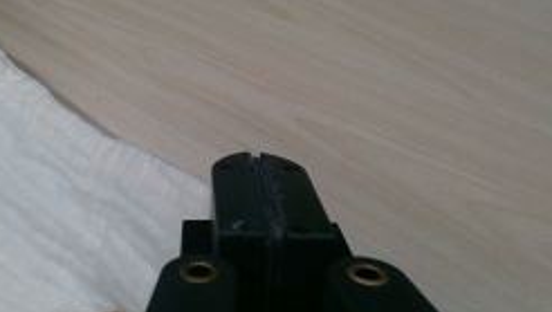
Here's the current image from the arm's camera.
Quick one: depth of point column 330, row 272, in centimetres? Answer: 7.4 centimetres
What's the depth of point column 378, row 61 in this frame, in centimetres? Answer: 23.5 centimetres
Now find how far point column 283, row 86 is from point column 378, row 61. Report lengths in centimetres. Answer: 4.6 centimetres
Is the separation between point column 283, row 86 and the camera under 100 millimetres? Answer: no
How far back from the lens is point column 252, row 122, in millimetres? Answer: 212 millimetres
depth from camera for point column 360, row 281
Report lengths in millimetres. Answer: 72 millimetres
